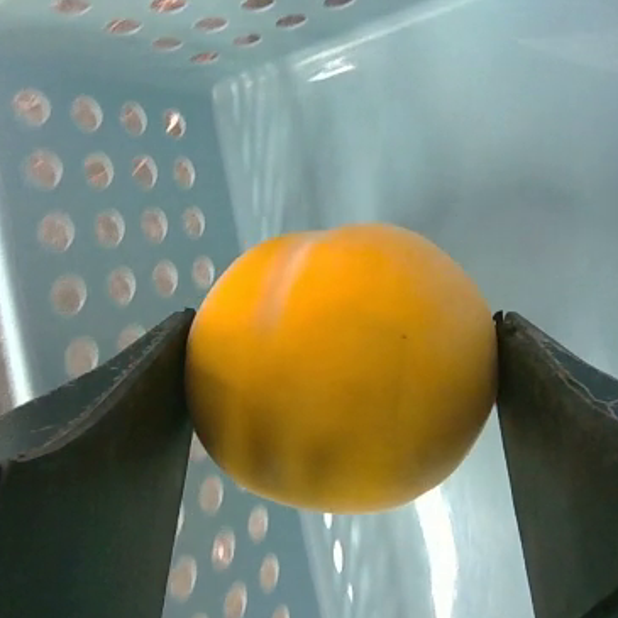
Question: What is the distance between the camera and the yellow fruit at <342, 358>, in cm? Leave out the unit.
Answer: 11.1

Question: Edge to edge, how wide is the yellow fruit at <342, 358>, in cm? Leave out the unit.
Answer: 5.8

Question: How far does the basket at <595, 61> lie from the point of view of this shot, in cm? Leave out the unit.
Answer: 16.1

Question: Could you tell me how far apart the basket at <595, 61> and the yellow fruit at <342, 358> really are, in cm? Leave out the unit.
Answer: 10.1

